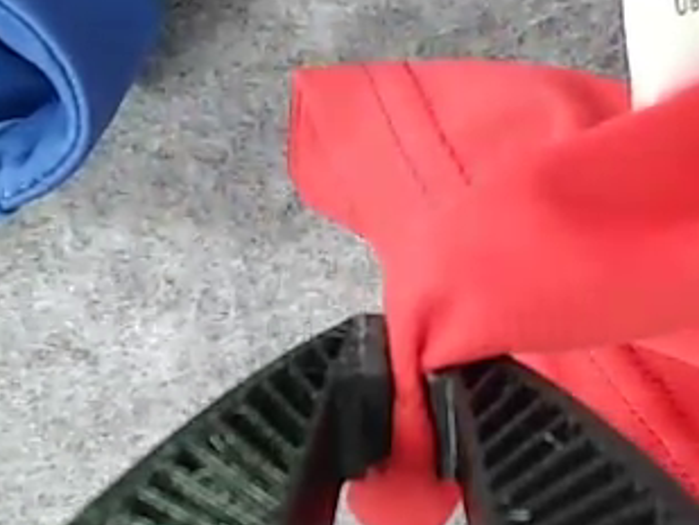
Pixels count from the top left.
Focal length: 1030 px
* **pixel column 331, row 259 depth:** 19.6 centimeters.
* **pixel column 365, row 75 depth value:** 17.7 centimeters.
* **pixel column 548, row 446 depth (from camera):** 10.7 centimeters.
* **pixel column 274, row 107 or pixel column 139, row 41 farther away:** Pixel column 274, row 107.
* **larger camera distance pixel column 530, row 320 or pixel column 521, row 512:** Pixel column 530, row 320.
